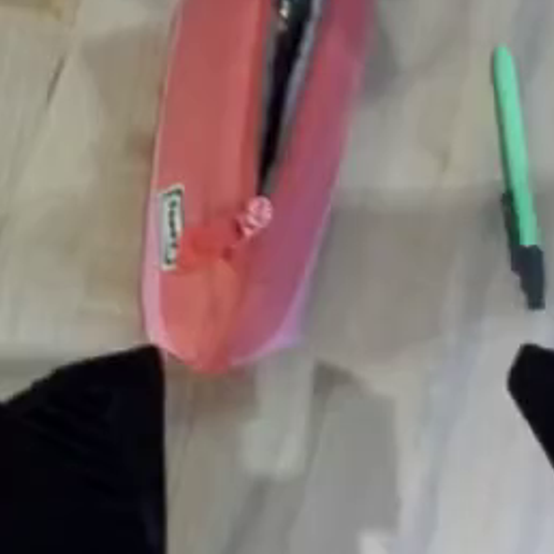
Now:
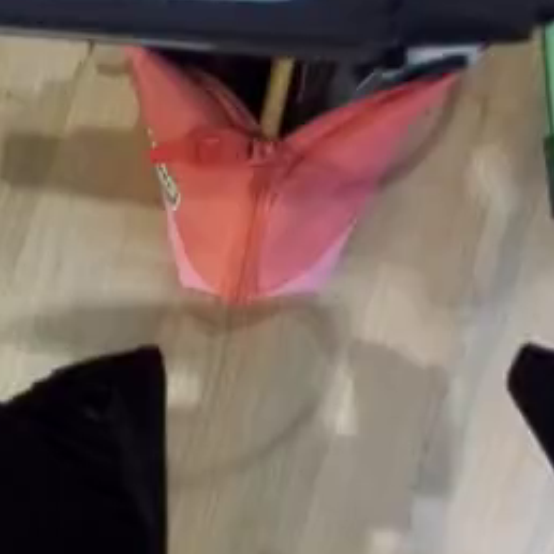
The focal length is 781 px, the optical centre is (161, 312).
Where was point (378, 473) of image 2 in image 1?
[352, 535]
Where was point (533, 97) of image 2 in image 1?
[488, 155]
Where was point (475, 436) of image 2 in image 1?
[447, 494]
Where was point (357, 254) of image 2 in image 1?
[324, 308]
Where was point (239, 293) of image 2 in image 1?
[212, 349]
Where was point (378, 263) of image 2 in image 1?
[345, 317]
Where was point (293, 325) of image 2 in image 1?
[261, 382]
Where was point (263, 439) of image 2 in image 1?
[233, 502]
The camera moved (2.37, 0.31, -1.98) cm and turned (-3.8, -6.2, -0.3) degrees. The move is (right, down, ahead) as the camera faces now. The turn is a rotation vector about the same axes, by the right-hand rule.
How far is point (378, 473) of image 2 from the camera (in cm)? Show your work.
In image 1: (352, 535)
Lens distortion: small
Without the rotation = (352, 535) rotated by (3.8, 6.2, 0.3) degrees = (439, 487)
Shift in x = 439 - 378 = 61 px
Pixels from centre = 439 - 161 = 278 px
Depth = (focal length × move right - pixels from centre × move ahead) / shift = (781 × 2.37 - 278 × (-1.98)) / 61 = (1850.97 - (-550.44)) / 61 = 2401.41 / 61 = 39.4 cm
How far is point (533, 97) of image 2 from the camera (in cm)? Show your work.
In image 1: (488, 155)
Lens distortion: small
Without the rotation = (488, 155) rotated by (3.8, 6.2, 0.3) degrees = (600, 92)
Shift in x = 600 - 533 = 67 px
Pixels from centre = 600 - 161 = 439 px
Depth = (focal length × move right - pixels from centre × move ahead) / shift = (781 × 2.37 - 439 × (-1.98)) / 67 = (1850.97 - (-869.22)) / 67 = 2720.19 / 67 = 40.6 cm
